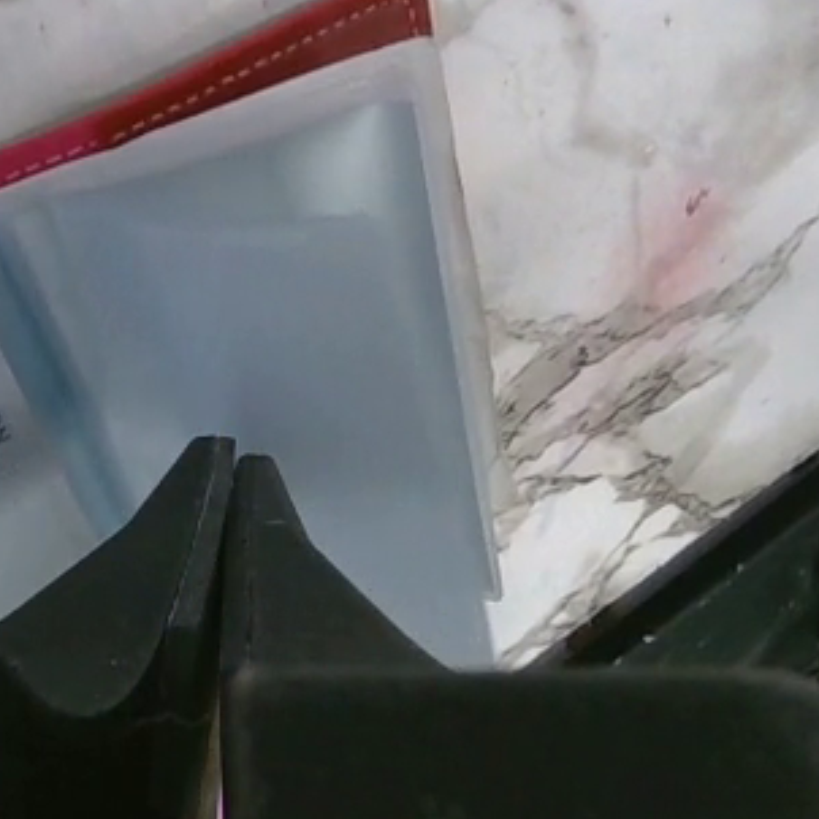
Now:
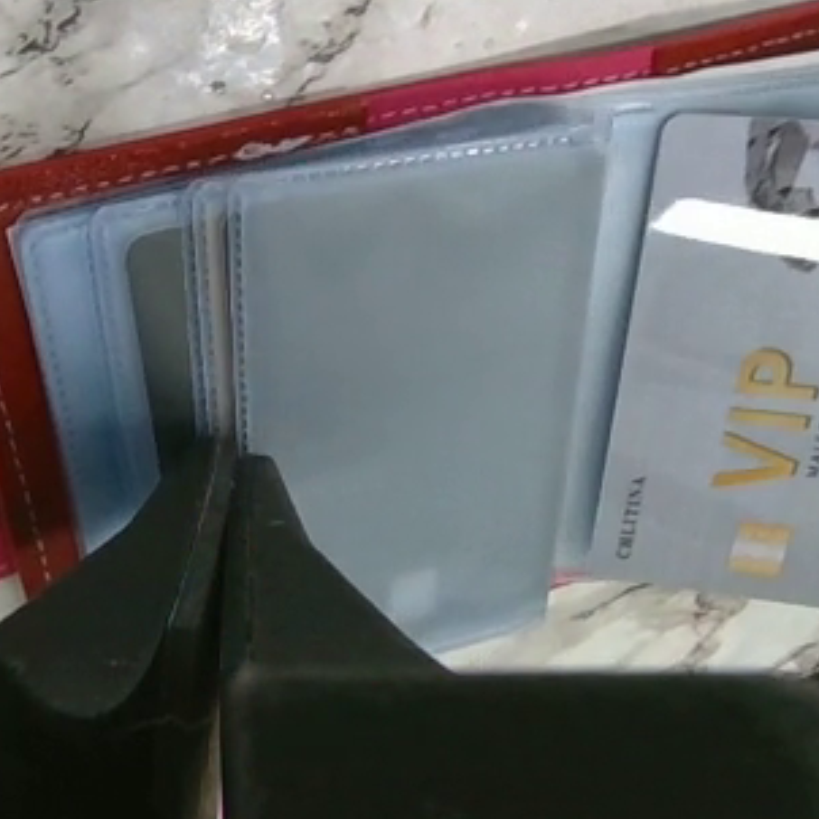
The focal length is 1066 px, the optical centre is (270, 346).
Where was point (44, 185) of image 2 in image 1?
out of view
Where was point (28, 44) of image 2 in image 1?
out of view
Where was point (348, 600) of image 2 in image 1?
on the gripper
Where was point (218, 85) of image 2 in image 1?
out of view
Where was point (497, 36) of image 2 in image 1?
out of view
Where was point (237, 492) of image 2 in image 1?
on the gripper
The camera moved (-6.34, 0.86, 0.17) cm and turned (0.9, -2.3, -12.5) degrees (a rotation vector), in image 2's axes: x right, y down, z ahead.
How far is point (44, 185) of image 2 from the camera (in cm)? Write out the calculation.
Match in image 1: out of view, so can't triangulate
Estimated depth: about 12.9 cm
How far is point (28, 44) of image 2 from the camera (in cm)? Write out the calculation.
Match in image 1: out of view, so can't triangulate
Estimated depth: about 12.2 cm
